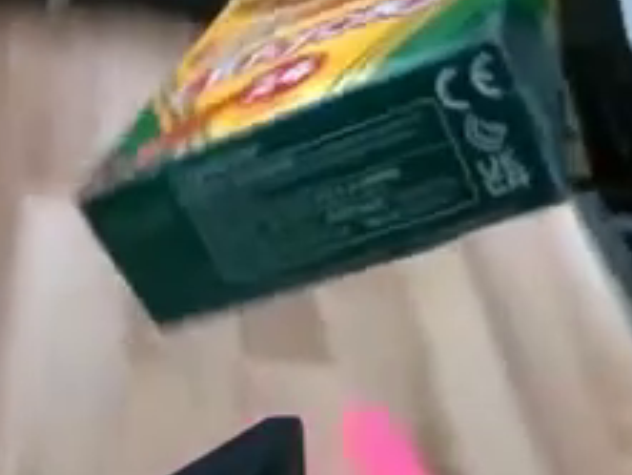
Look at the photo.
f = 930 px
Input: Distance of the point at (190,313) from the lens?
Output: About 159 millimetres
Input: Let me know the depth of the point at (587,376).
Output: About 450 millimetres
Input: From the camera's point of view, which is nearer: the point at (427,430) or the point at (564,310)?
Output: The point at (427,430)
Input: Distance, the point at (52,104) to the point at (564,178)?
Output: About 433 millimetres
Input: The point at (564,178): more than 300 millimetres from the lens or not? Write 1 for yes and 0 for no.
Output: 0
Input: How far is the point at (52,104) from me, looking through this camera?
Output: About 526 millimetres
